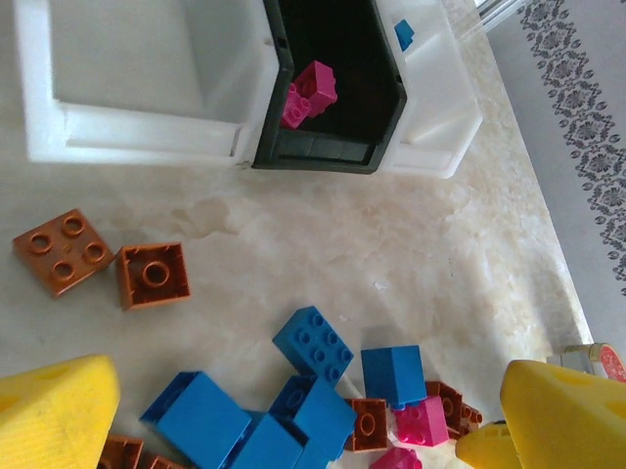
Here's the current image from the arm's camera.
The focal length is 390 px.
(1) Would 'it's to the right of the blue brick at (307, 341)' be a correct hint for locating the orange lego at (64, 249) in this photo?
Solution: no
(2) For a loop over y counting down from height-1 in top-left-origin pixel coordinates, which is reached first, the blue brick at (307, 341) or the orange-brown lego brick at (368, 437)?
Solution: the orange-brown lego brick
